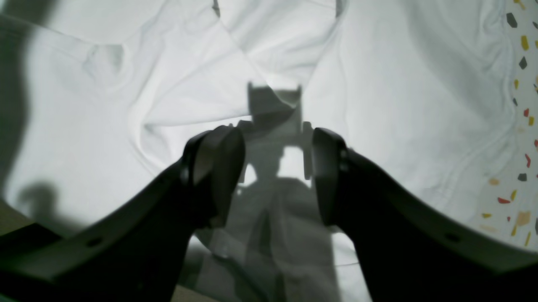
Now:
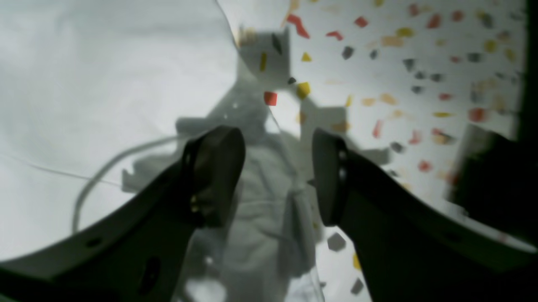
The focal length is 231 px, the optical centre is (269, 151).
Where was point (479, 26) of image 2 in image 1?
out of view
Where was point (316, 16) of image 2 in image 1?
out of view
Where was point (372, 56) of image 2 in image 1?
out of view
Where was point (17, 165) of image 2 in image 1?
out of view
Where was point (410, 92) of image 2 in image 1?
out of view
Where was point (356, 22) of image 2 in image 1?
out of view
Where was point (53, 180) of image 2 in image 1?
out of view
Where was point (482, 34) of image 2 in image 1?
out of view
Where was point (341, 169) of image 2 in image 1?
on the gripper
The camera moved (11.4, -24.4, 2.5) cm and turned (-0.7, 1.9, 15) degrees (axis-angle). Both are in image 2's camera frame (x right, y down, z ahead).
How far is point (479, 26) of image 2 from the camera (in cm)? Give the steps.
Same point in image 1: out of view, so can't triangulate
Depth by eye ≈ 17.2 cm
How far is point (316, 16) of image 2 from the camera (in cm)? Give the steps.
Same point in image 1: out of view, so can't triangulate
Depth by eye ≈ 15.8 cm
